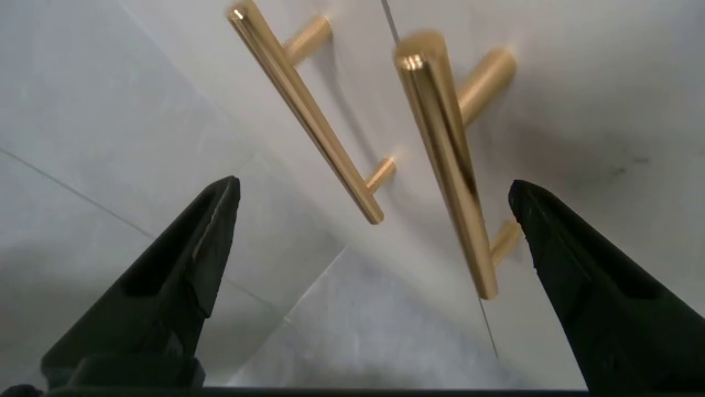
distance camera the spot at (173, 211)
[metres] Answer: Roughly 0.553 m.
